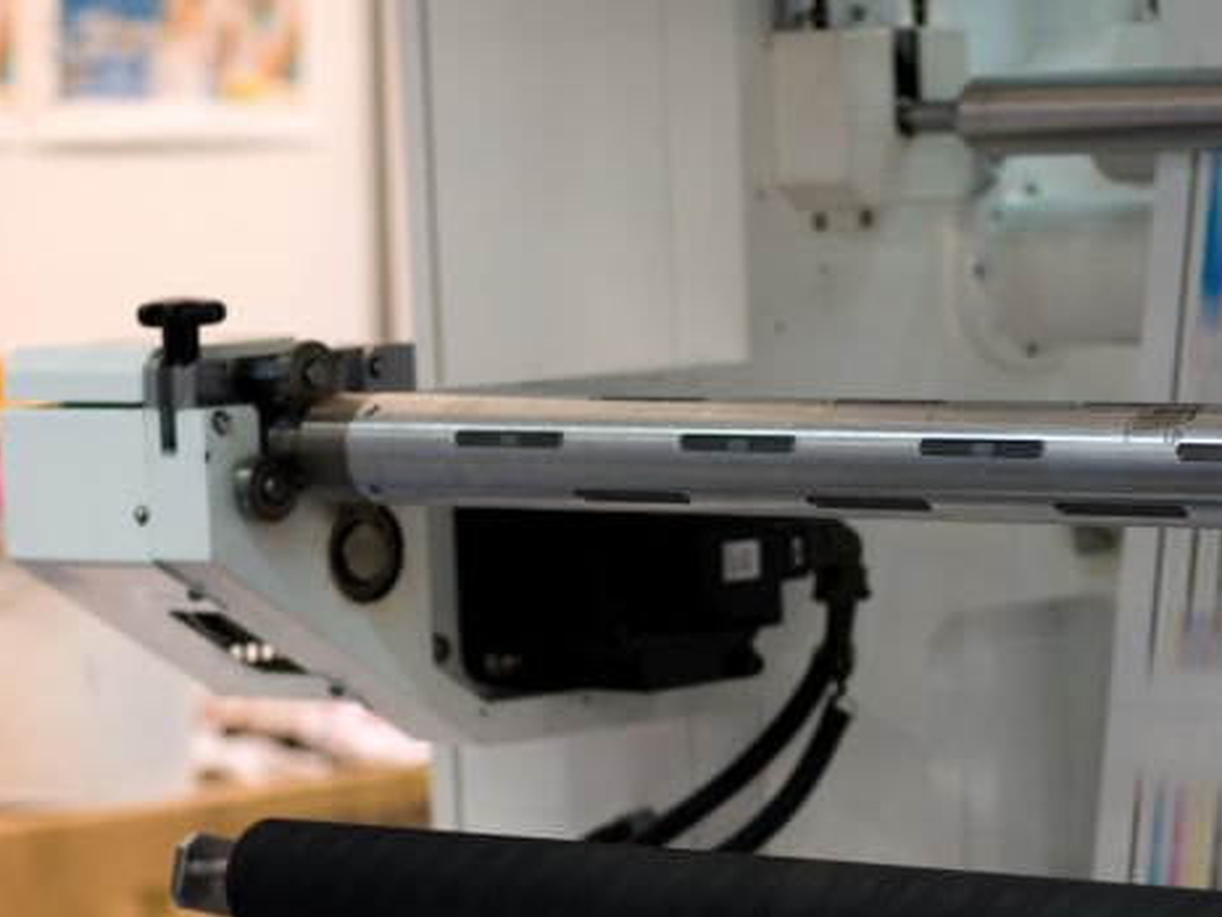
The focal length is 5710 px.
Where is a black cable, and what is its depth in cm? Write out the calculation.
Location: (788, 715)
Edges: (667, 841), (867, 570)
Size in pixels = √((867 - 667)² + (841 - 570)²) = 337 px
Real size ≈ 10.2 cm
Distance = focal length · real size / size in pixels = 5710 · 10.2 / 337 = 172.8 cm
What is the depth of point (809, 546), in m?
1.72
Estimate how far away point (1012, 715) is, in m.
1.82
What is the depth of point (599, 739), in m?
1.75
